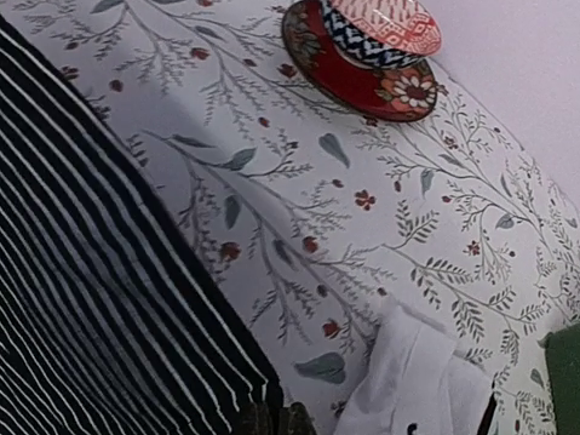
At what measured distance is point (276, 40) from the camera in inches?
13.48

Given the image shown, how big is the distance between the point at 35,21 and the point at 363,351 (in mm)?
349

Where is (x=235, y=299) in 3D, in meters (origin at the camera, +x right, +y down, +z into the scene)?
(-0.031, 0.047, 0.231)

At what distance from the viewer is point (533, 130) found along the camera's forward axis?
1.330 ft

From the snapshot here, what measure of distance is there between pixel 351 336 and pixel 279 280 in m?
0.06

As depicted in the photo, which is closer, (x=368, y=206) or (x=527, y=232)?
(x=368, y=206)

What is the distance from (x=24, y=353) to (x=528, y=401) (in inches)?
13.64

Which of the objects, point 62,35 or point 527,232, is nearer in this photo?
point 62,35

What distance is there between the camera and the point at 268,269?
0.809 ft

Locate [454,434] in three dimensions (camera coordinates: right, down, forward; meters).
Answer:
(0.100, 0.130, 0.212)

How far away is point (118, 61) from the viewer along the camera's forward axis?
0.27 metres

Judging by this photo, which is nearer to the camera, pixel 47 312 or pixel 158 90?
pixel 47 312

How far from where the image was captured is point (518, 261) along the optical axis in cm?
33.5

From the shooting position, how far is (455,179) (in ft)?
1.14

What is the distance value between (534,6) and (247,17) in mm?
284

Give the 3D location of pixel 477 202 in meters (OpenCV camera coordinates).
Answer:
(0.169, -0.012, 0.345)

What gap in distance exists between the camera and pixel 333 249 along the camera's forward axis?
270 mm

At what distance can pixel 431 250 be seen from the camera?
0.30m

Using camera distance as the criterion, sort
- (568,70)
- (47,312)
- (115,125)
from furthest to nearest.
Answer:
(568,70), (115,125), (47,312)

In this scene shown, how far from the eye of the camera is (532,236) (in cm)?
35.8

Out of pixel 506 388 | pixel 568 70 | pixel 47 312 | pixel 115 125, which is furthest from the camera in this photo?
pixel 568 70

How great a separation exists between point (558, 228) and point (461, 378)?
246mm

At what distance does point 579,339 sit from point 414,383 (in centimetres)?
16.5
